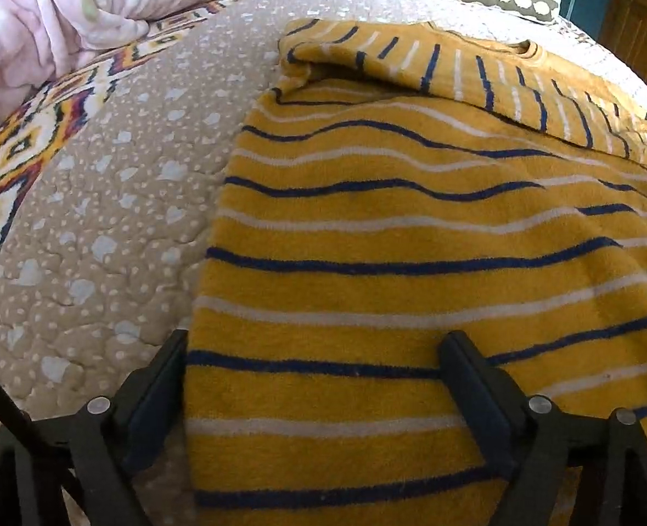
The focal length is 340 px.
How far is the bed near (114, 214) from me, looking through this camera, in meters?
0.15
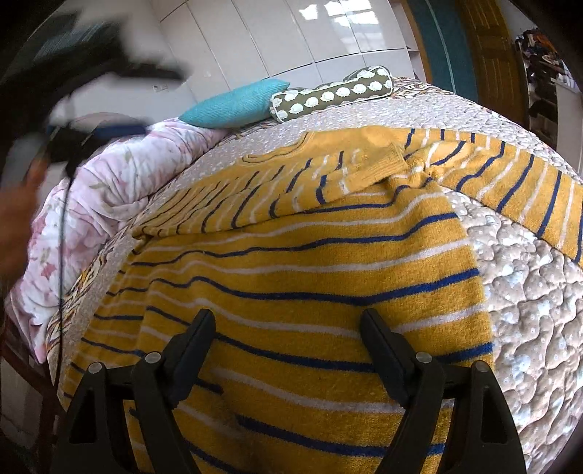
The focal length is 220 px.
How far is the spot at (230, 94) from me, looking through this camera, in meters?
0.66
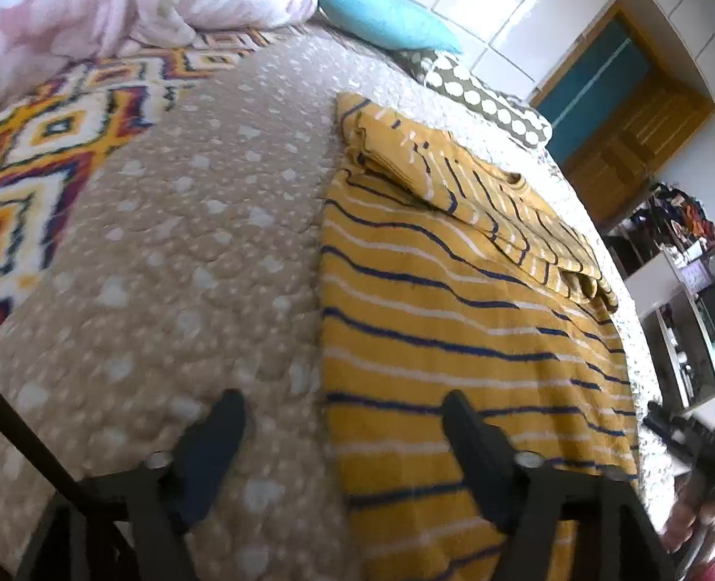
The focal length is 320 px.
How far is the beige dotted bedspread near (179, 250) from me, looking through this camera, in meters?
0.15
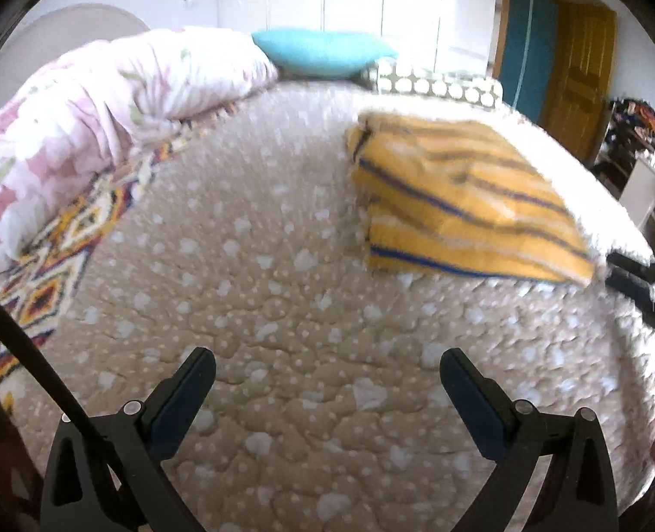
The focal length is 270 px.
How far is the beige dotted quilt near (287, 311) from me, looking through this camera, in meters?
0.15
